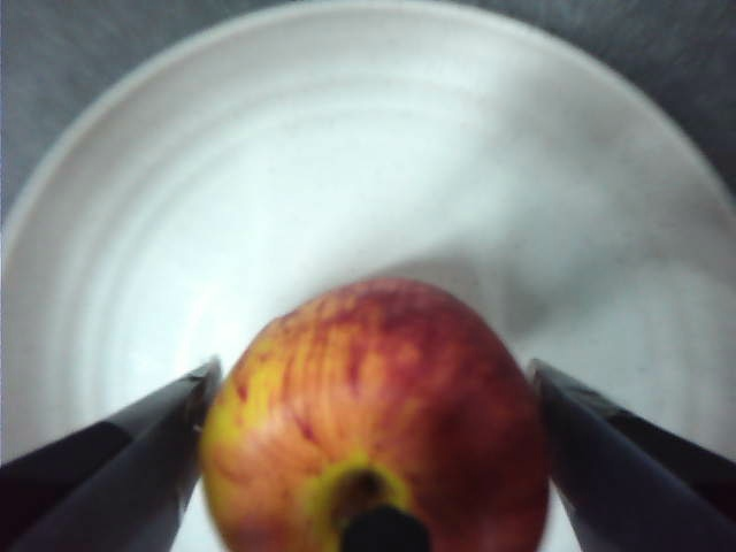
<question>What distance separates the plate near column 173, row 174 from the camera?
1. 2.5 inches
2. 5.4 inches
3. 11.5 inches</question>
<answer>2</answer>
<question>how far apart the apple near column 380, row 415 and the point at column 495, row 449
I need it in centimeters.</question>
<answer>1.9 centimeters.</answer>
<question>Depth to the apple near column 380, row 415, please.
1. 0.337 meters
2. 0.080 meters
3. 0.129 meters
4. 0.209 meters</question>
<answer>2</answer>
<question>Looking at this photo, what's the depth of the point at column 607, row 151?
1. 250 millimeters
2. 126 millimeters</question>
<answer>2</answer>
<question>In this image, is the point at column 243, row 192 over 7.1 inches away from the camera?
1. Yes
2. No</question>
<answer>2</answer>
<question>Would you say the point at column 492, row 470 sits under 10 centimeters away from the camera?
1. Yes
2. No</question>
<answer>1</answer>
